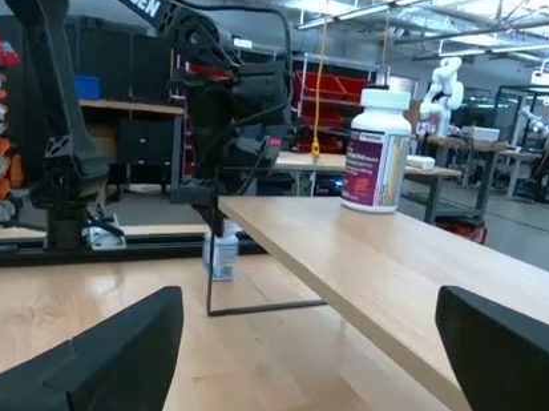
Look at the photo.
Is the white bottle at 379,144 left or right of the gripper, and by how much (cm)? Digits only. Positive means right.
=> 10.7
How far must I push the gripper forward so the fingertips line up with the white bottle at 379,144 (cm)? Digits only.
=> 36.1
